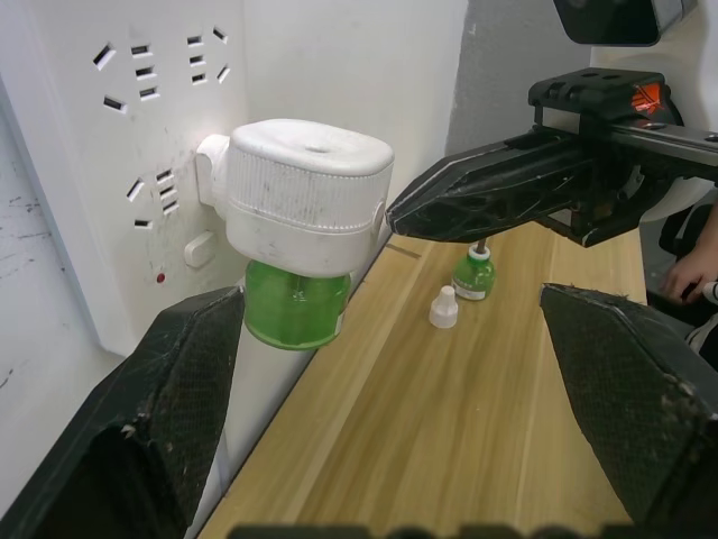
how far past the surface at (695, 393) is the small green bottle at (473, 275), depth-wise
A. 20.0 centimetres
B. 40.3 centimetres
B
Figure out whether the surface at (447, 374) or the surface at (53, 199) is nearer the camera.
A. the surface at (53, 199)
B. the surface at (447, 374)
A
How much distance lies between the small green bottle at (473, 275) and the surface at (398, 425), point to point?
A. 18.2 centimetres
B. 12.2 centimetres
A
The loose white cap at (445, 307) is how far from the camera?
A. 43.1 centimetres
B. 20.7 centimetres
A
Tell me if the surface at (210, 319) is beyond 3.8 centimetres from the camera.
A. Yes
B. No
A
